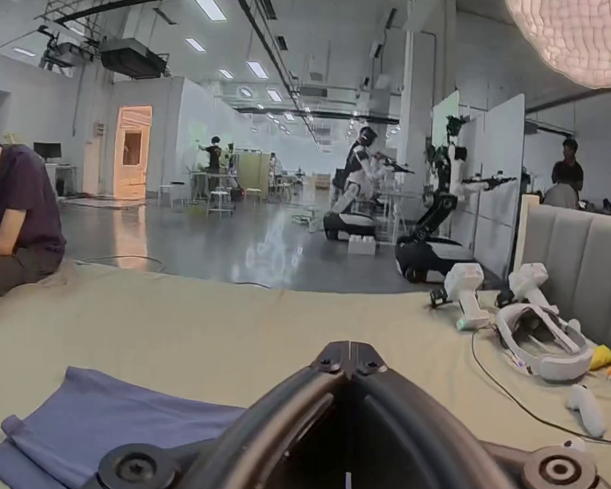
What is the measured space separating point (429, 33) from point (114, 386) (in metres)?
6.917

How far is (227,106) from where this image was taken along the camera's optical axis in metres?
6.932

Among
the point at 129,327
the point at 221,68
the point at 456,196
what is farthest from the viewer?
the point at 221,68

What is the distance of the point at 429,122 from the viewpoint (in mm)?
5321

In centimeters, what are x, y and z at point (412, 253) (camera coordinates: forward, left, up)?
(252.2, -91.1, -8.5)

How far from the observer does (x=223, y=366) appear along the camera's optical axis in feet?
1.949

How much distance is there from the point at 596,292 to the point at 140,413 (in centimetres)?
107.2

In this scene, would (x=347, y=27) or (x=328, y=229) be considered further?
(x=347, y=27)

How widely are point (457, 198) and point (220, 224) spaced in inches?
137.76

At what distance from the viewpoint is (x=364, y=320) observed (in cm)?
84.2

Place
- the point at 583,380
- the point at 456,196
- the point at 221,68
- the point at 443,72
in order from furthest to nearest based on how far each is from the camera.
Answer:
1. the point at 221,68
2. the point at 443,72
3. the point at 456,196
4. the point at 583,380

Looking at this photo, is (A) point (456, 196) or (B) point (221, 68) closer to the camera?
(A) point (456, 196)

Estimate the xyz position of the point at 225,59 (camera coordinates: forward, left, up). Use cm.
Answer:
(652.7, 213.0, 445.7)

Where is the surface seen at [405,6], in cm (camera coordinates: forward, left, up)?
(479.1, -191.0, 489.2)

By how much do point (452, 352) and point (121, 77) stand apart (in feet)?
28.549

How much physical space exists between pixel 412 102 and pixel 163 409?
6183 millimetres

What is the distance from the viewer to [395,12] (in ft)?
16.184

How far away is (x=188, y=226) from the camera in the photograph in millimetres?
4430

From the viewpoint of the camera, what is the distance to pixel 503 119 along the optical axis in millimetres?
2397

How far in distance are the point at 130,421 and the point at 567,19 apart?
69.53 inches

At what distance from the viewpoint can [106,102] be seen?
19.995 ft

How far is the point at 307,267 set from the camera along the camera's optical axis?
2969 millimetres
